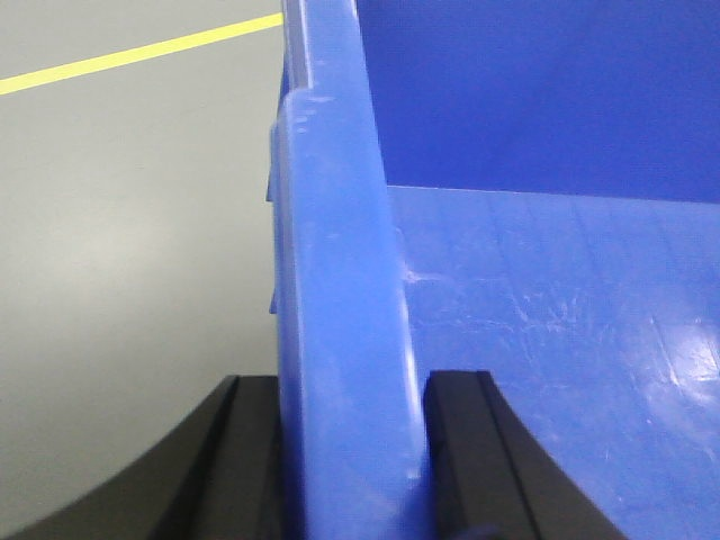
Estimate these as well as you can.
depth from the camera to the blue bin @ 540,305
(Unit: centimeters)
30.2 centimeters.
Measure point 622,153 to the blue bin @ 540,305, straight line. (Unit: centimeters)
9.4 centimeters.
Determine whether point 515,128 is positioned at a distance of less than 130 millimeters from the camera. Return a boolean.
False
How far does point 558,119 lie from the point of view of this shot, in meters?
0.264 meters.
